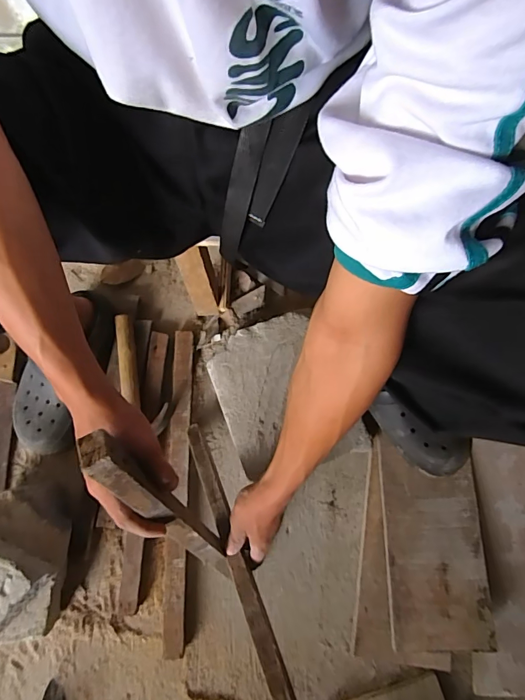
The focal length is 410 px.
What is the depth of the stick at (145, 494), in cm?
43.9
